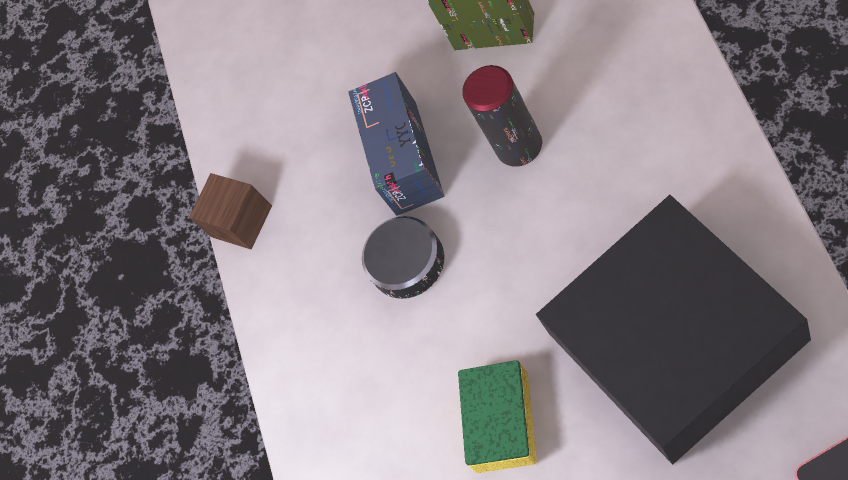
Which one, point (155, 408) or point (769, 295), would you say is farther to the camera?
point (155, 408)

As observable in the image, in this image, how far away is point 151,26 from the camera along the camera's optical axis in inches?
99.28

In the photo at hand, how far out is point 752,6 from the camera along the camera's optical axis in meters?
2.130

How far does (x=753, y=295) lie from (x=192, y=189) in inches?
51.58

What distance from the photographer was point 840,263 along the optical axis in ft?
6.290

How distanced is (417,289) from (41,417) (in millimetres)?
1079

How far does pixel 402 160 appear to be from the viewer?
55.80 inches

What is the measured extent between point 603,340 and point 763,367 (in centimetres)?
15.0

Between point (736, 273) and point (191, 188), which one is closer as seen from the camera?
point (736, 273)

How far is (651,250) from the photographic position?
129.9 cm

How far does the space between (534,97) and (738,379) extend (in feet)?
1.379

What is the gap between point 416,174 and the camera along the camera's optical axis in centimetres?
141.1

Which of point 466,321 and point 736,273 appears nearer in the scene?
point 736,273

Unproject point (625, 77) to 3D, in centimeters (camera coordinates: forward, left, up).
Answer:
(145.5, -22.0, 17.7)

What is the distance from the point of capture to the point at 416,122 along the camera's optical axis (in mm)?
1473

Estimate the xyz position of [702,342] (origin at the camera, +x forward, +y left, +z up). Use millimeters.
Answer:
(1246, -260, -96)

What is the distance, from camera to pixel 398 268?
1409 mm
